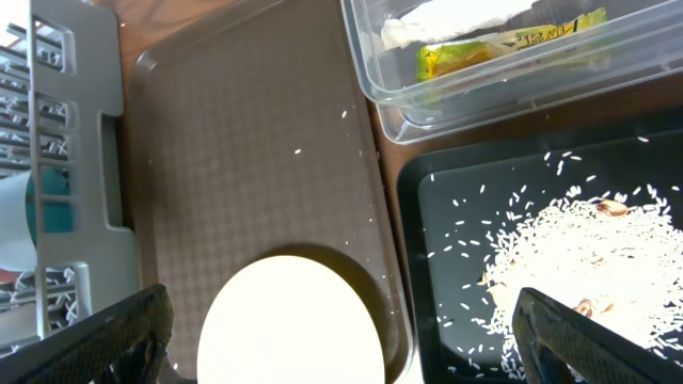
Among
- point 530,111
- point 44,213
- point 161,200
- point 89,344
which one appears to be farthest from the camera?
point 161,200

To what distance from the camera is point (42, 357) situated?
6.0cm

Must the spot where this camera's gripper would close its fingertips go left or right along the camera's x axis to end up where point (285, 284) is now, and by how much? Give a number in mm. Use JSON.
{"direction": "left", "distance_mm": 50}

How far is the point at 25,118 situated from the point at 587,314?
1.968 ft

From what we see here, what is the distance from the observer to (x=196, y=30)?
0.41 metres

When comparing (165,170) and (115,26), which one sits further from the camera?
(115,26)

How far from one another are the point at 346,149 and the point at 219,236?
16.8 centimetres

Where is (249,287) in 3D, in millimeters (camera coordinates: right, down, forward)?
(-86, 94, 335)

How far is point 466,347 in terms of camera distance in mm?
270

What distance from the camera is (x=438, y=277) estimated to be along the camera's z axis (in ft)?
0.93

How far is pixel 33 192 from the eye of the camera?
13.56 inches

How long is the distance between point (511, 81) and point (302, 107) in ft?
0.62

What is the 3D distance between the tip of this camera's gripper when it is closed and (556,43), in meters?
0.19

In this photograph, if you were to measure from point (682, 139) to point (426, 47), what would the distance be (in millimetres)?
185

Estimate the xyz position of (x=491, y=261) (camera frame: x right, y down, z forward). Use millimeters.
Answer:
(119, 56, 268)

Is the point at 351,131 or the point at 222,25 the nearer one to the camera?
the point at 351,131

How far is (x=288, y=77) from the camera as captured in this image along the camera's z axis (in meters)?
0.36

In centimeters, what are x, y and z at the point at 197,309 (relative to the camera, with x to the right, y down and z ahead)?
(-15.3, 13.0, 37.5)

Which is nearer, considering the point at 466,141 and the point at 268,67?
the point at 466,141

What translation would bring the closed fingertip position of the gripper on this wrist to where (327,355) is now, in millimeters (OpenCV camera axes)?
(-10, 115, 219)

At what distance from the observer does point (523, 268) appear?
0.850 ft

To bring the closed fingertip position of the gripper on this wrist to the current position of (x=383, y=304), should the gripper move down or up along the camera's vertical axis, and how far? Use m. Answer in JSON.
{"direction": "down", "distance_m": 0.064}

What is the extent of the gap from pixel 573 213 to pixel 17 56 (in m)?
0.67

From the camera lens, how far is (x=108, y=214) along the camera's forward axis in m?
0.40

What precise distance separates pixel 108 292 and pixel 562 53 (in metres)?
0.47

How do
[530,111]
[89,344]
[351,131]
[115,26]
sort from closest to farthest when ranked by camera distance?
[89,344] → [530,111] → [351,131] → [115,26]

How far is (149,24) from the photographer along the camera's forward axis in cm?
45.2
